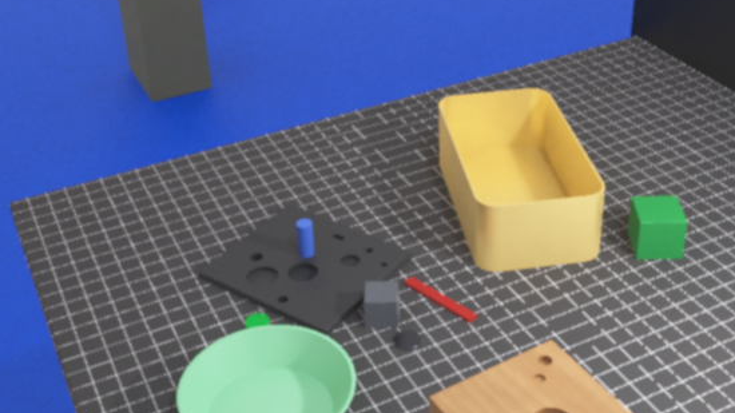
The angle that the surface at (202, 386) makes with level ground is 61°.
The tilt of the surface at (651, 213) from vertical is 90°.
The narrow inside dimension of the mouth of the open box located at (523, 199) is 5 inches.
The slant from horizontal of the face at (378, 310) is 90°.
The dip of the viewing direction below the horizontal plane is 34°.
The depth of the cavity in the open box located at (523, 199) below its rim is 3 inches.
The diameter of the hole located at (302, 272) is 1 inch.
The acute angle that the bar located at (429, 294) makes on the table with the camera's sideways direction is 46°.
